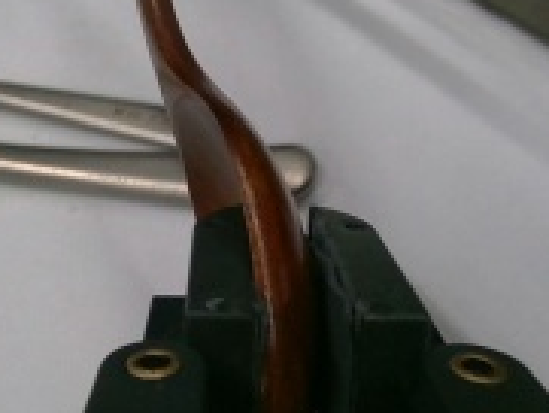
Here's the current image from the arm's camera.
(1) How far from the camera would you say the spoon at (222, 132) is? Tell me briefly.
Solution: Close to 9.5 cm.
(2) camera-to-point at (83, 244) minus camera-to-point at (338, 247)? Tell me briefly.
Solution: 7.9 cm more distance.
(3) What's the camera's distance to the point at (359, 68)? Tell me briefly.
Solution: About 19.0 cm.
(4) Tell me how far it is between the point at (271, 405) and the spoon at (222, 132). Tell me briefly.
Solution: approx 3.9 cm
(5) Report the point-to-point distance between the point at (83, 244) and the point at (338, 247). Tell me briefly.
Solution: Close to 9.8 cm.
